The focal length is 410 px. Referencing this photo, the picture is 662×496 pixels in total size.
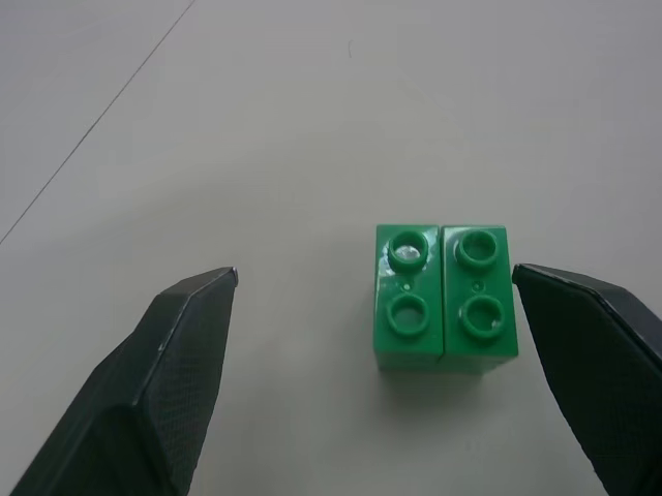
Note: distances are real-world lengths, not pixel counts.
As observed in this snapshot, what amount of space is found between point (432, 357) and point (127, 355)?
68 mm

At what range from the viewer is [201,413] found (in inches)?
2.87

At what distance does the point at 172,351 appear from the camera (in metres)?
0.06

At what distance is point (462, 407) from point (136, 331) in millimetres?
87

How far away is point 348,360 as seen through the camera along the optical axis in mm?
119

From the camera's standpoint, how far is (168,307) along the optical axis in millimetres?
70

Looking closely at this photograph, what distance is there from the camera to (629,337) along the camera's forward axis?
0.207 feet

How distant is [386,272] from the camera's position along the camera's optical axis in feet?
0.35

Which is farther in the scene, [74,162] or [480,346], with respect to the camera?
[74,162]

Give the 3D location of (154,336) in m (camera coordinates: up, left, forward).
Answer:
(-0.014, 0.028, 0.064)

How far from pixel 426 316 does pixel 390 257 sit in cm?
1.8

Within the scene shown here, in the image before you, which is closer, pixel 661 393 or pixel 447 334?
pixel 661 393

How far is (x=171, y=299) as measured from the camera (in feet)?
0.24

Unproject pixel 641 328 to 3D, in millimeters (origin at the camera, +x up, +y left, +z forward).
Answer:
(-12, -48, 63)

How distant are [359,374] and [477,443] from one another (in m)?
0.04

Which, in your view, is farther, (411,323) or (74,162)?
(74,162)

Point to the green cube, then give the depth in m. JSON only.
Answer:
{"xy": [449, 310], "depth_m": 0.098}

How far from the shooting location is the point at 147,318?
0.07 metres
